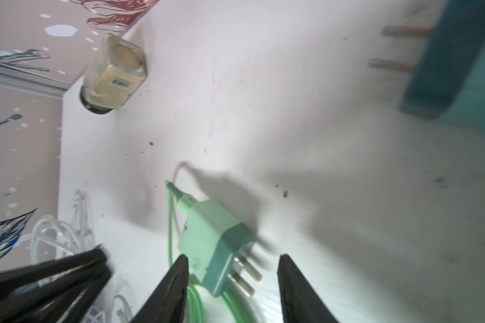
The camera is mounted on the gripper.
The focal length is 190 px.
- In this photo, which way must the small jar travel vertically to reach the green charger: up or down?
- down
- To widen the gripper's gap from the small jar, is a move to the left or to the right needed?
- right
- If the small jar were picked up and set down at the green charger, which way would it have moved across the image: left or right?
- right
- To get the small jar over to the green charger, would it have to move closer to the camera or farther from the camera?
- closer
